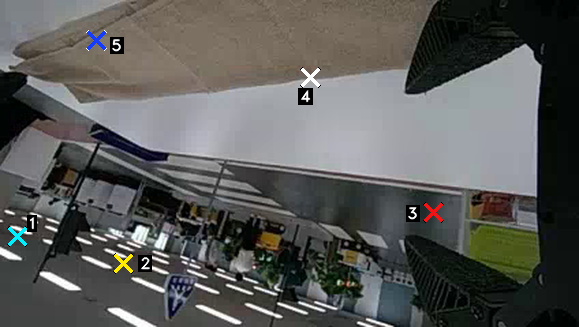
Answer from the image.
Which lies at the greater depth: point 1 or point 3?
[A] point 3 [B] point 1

[B]

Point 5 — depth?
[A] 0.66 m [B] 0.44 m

[B]

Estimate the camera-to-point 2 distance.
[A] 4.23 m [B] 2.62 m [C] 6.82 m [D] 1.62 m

[C]

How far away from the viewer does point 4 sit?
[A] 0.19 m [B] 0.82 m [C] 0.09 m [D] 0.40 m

[D]

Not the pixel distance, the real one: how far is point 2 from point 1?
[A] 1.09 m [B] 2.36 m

[B]

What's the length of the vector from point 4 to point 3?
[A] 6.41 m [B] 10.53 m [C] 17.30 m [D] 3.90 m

[D]

